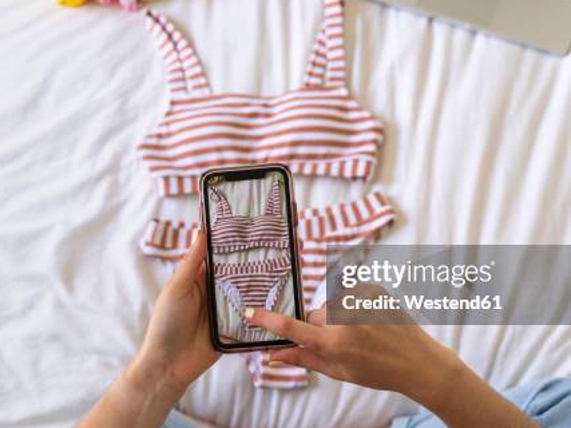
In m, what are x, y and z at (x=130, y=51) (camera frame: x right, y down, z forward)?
(-0.21, -0.22, 0.97)

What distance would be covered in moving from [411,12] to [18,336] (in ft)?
2.11

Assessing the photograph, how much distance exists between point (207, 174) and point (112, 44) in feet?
1.36

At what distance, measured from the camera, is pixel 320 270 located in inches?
33.6

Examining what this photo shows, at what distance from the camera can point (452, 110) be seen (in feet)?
3.02

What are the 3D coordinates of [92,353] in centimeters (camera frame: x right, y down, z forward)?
(-21, 15, 81)

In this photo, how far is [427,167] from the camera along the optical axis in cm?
90

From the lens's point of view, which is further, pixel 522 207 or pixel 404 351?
pixel 522 207

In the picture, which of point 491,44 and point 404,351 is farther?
point 491,44

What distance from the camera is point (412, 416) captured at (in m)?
0.82

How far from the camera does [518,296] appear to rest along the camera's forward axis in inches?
32.6

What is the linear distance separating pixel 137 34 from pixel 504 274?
564 millimetres

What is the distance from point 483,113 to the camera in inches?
36.0

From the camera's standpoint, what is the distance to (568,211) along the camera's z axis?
867mm

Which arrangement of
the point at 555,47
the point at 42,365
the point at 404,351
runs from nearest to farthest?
the point at 404,351
the point at 42,365
the point at 555,47

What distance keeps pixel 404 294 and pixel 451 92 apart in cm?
27

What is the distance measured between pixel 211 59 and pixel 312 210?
0.26 meters

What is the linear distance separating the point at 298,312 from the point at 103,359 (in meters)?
0.28

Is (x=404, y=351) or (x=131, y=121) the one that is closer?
(x=404, y=351)

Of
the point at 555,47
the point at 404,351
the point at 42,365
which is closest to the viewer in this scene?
the point at 404,351

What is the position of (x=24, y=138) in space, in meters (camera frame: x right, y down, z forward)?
(-0.33, -0.10, 0.91)

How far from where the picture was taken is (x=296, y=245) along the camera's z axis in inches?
25.3

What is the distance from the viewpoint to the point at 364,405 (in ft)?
2.68
